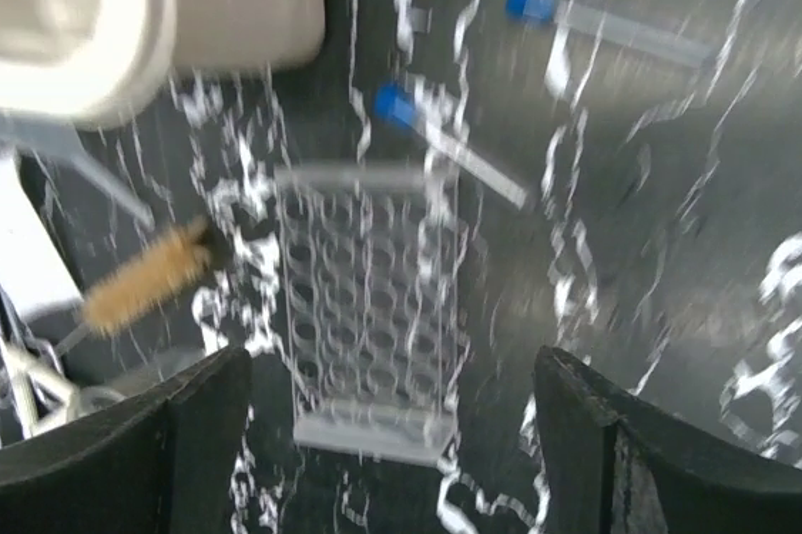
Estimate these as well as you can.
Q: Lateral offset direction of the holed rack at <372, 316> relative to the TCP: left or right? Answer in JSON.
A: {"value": "left"}
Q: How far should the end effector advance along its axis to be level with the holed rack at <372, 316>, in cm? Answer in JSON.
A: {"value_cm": 10.8}
